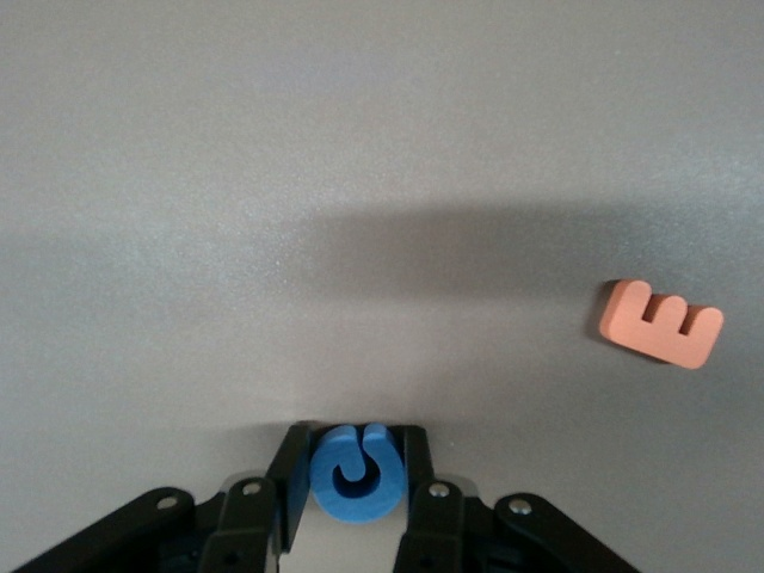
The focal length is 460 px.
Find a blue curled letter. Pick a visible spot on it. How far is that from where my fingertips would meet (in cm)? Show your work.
Where the fingertips would meet: at (356, 466), depth ≈ 16.4 cm
Blue curled letter: at (356, 478), depth ≈ 14.9 cm
Forward = object depth - fingertip depth = 14.9 - 16.4 = -1.5 cm
Right of the fingertips ≈ 0.1 cm
Down from the fingertips ≈ -0.2 cm
Distance = sqrt(forward^2 + right^2 + down^2) = sqrt((-1.5)^2 + 0.1^2 + (-0.2)^2) = 1.5 cm
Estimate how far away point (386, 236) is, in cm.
15.2
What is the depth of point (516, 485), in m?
0.158
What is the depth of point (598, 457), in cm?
15.5
